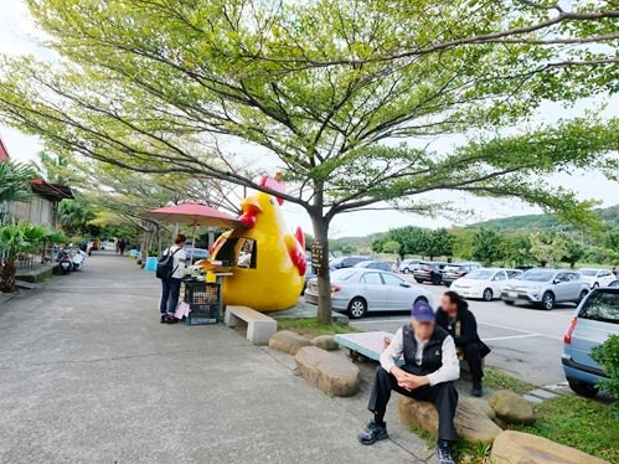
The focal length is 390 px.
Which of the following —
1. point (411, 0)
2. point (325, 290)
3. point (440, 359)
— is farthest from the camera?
point (325, 290)

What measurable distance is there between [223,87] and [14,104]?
12.8 feet

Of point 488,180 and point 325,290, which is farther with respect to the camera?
point 325,290

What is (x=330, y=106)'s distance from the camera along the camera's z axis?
780 centimetres

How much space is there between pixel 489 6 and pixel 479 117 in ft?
11.5

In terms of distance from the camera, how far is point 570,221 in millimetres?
7341

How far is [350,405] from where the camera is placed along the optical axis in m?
4.77

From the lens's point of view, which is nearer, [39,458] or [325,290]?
[39,458]

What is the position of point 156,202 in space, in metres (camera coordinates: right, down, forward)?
(-10.25, -1.99, 25.36)

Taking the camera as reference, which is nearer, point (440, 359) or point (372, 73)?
point (440, 359)

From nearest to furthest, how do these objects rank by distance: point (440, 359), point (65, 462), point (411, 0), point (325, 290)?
point (65, 462) < point (440, 359) < point (411, 0) < point (325, 290)

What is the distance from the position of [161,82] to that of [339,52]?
11.2 ft

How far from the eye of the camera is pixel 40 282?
1419cm

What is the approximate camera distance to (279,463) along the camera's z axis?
3386 mm

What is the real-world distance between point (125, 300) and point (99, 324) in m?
3.46

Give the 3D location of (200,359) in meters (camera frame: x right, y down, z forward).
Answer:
(-1.73, 1.99, 6.10)

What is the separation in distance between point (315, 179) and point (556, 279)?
15253 millimetres

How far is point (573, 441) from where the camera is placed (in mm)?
4160

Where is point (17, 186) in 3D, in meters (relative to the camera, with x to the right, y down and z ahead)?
(-5.58, -0.87, 7.12)

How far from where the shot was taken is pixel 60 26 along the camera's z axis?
6141 mm

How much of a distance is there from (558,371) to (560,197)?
3116mm

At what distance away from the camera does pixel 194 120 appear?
27.3 ft

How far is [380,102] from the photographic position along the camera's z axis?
8.30m
